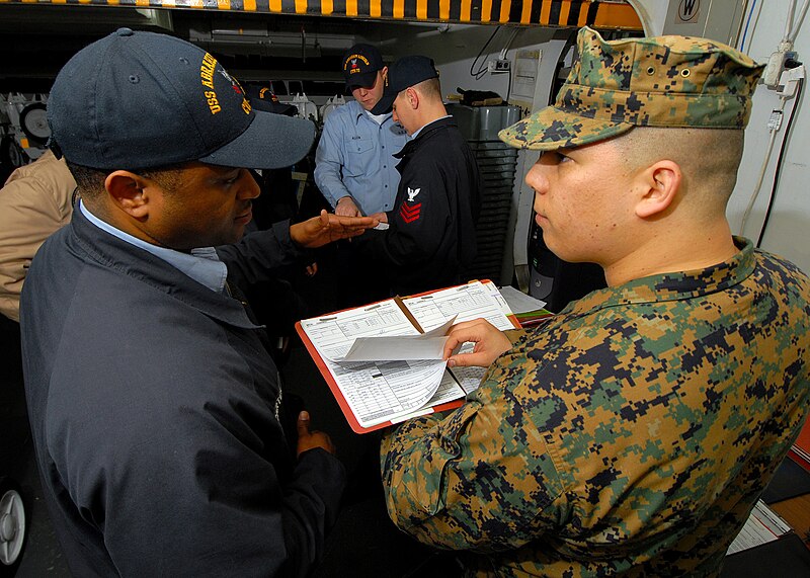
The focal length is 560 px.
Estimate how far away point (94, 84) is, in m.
0.547
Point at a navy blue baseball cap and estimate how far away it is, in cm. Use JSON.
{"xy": [163, 109], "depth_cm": 55.4}
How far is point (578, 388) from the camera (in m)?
0.518
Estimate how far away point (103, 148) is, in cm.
55.3
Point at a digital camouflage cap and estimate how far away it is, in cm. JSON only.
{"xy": [642, 91], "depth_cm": 52.5}
